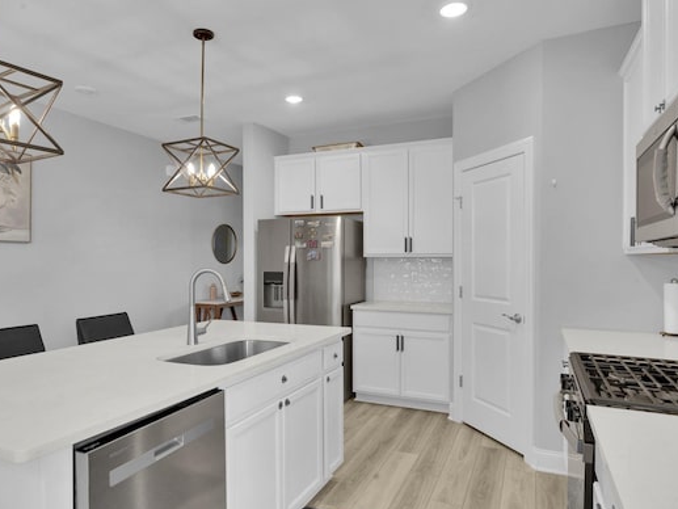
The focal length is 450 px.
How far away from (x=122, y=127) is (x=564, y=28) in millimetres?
4017

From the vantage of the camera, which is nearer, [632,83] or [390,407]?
[632,83]

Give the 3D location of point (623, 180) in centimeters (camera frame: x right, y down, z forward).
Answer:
(163, -43, 271)

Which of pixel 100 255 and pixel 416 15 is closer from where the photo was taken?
pixel 416 15

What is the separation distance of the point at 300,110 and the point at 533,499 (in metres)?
3.46

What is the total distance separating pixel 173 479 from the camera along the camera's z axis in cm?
142

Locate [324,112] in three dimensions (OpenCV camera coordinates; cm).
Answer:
(-14, -133, 427)

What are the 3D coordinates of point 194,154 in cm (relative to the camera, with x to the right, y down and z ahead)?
(-82, -56, 253)

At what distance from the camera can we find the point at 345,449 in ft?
10.3

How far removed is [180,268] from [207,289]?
593 mm

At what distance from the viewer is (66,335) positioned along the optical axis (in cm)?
400

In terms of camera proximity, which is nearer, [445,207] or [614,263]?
[614,263]

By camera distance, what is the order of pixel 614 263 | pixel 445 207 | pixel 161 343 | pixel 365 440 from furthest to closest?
pixel 445 207
pixel 365 440
pixel 614 263
pixel 161 343

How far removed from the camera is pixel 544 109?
288 cm

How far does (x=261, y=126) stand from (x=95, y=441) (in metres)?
3.94

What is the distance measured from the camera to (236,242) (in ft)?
21.4

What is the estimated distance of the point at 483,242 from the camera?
3400 millimetres

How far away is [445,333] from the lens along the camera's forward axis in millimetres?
3882

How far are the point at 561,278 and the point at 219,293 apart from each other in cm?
448

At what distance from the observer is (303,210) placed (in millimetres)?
4651

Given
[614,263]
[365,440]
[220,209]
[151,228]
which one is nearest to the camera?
[614,263]

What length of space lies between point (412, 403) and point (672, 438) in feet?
10.0

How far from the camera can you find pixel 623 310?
8.88 feet
